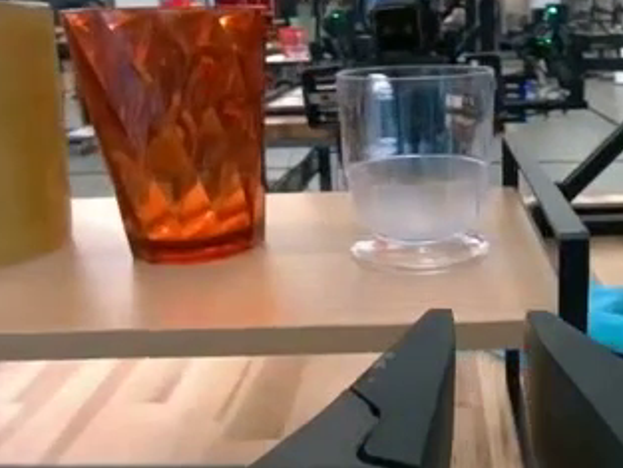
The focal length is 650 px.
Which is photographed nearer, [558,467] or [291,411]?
[558,467]

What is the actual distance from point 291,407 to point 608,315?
0.845 feet

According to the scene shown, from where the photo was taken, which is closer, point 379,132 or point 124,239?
point 379,132

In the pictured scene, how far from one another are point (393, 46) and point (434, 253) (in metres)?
0.342

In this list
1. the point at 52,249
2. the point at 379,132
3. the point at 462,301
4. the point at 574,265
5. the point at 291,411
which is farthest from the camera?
the point at 291,411

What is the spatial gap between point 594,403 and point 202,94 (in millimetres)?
251

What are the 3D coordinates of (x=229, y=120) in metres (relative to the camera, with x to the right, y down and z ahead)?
(-0.035, -0.051, 0.301)

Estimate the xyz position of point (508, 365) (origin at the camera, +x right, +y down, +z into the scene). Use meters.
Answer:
(0.147, 0.098, 0.464)

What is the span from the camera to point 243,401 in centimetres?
47.2

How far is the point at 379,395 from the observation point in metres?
0.073

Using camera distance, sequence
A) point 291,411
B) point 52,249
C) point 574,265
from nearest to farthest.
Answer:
point 574,265, point 52,249, point 291,411

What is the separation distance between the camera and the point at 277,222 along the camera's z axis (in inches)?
14.36

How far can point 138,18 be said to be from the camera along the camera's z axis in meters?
0.280

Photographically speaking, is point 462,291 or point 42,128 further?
point 42,128

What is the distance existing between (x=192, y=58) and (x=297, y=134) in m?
1.558

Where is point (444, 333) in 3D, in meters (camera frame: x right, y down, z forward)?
(0.020, 0.015, 0.092)

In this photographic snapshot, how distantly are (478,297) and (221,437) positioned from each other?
0.246 metres

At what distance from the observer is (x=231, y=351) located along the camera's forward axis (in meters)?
0.245

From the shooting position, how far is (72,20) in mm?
292

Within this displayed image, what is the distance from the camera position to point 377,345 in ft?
0.772

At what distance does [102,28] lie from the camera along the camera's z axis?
285mm

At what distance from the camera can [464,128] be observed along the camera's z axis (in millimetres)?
268

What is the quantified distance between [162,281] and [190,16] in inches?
4.42
